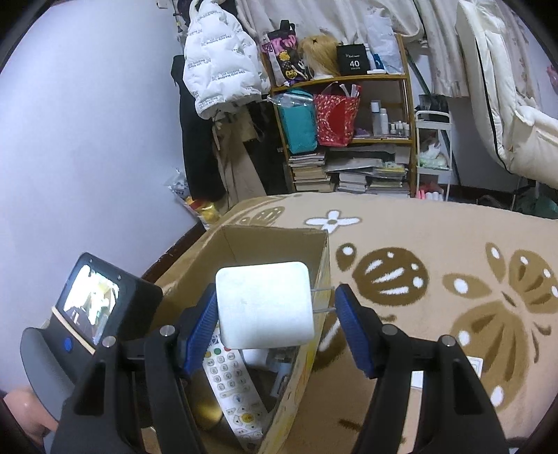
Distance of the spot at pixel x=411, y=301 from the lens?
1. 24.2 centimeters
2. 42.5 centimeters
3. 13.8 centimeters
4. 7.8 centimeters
1
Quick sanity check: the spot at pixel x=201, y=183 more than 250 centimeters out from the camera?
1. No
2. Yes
1
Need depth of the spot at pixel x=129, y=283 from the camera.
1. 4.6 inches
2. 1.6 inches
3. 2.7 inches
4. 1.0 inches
1
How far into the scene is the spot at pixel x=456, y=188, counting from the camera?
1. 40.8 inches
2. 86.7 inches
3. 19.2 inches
1
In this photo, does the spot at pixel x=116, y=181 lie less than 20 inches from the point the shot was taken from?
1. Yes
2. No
2
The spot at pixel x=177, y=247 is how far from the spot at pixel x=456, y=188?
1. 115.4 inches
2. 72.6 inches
2
